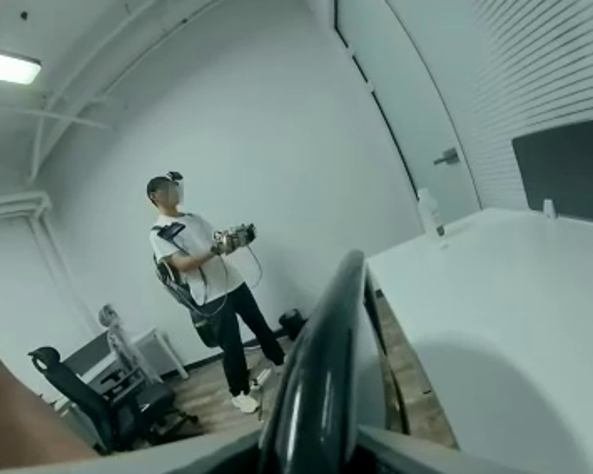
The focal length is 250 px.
Q: what is distance between the surface at (97, 246) and the surface at (261, 184)
Use m. Just the number.
A: 2.20
Q: what is distance between the surface at (268, 244) and the surface at (84, 339)
Use m. Just the number.
A: 3.12
Q: what is distance between the surface at (109, 334) and the surface at (346, 241)
Use m. Just the number.
A: 2.19
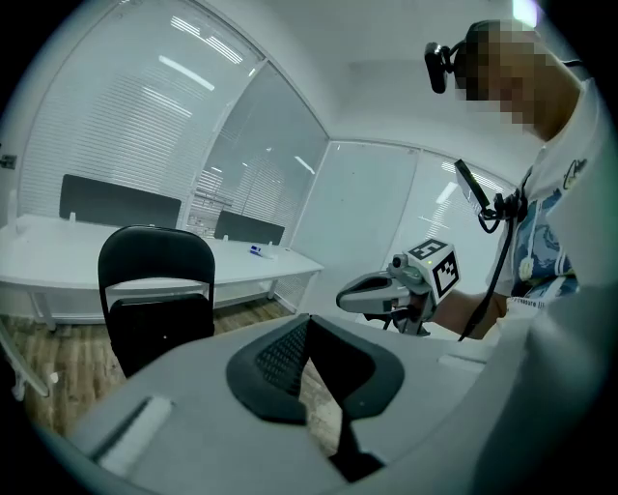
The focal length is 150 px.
Q: what is distance between the surface at (422, 315) and the surface at (240, 257)
Use m. Just the number.
A: 1.01
Q: what is distance between the surface at (211, 216) and the surface at (278, 282)
Use m. Just the number.
A: 1.25
Q: what is distance between the surface at (368, 196) and the surface at (232, 199)
Use m. Just the number.
A: 1.34
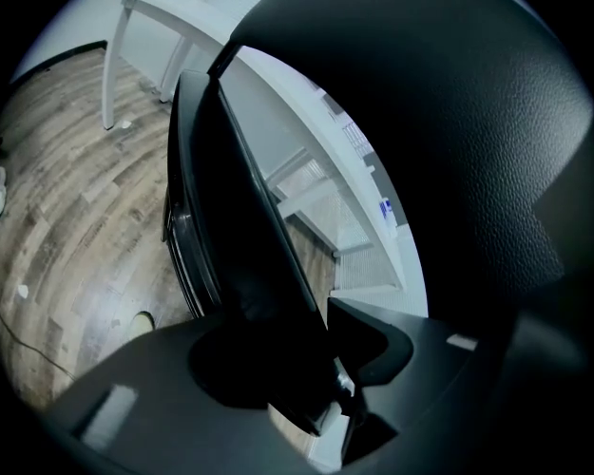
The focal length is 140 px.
Q: what is distance between the surface at (271, 173) and the surface at (391, 270)
Use m. Just the number.
A: 1.14
Q: what is distance between the surface at (350, 274) and the surface at (326, 123)
Use m. Just the number.
A: 1.48
Q: what is distance between the surface at (357, 293) and the surface at (279, 133)
Use m. Just the number.
A: 1.53
